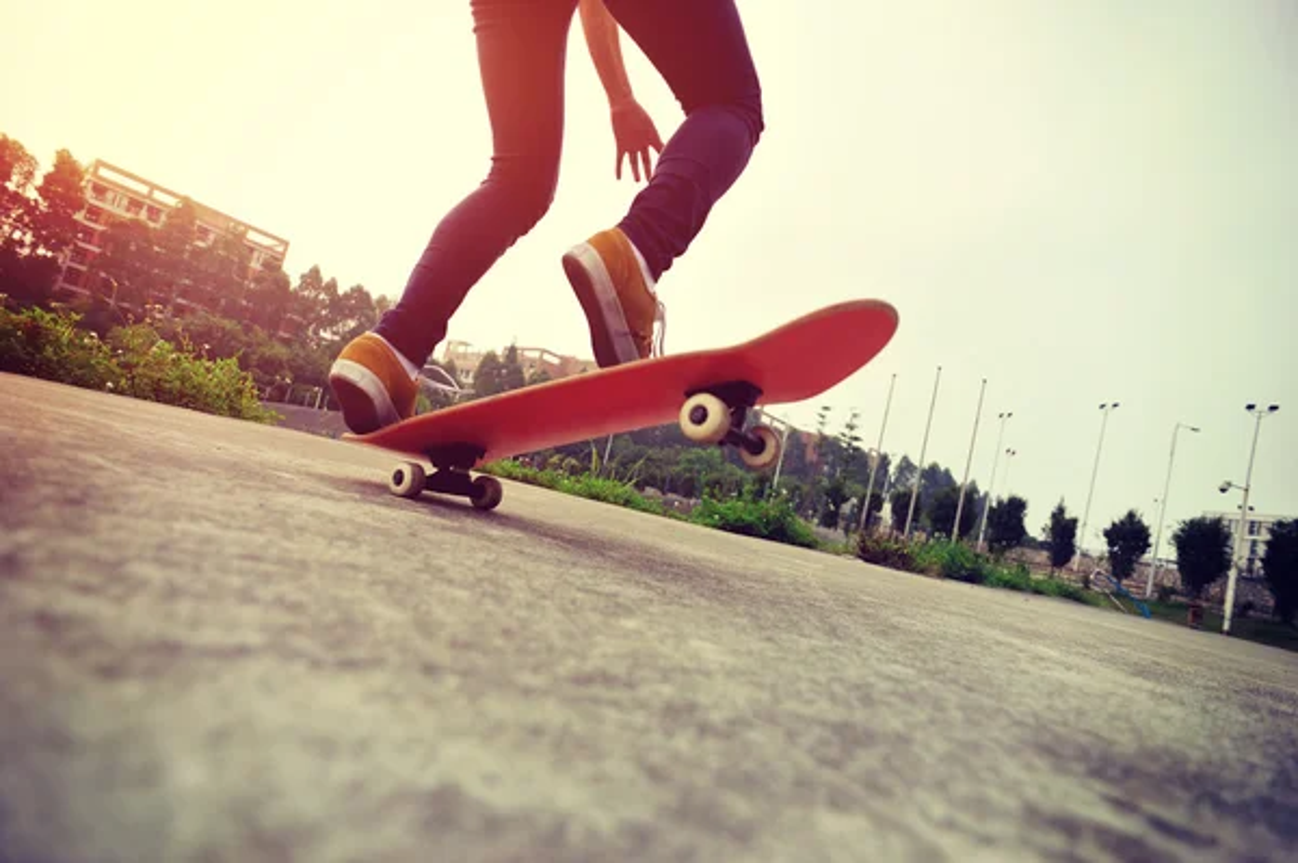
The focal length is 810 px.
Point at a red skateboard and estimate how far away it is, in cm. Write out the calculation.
Pixel: (643, 401)
Edges: (349, 440), (894, 332)
Apparent size = sqrt((894 - 349)**2 + (440 - 332)**2) = 556 px
Physical size ~ 74.7 cm
Distance from the camera = focal length * physical size / apparent size = 810 * 74.7 / 556 = 108.8 cm
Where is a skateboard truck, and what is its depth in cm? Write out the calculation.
Pixel: (448, 476)
Edges: (392, 472), (498, 481)
Apparent size = sqrt((498 - 392)**2 + (481 - 472)**2) = 106 px
Physical size ~ 15.8 cm
Distance from the camera = focal length * physical size / apparent size = 810 * 15.8 / 106 = 120.7 cm
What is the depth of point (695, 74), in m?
1.16
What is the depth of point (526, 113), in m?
1.18
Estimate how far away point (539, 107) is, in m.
1.18
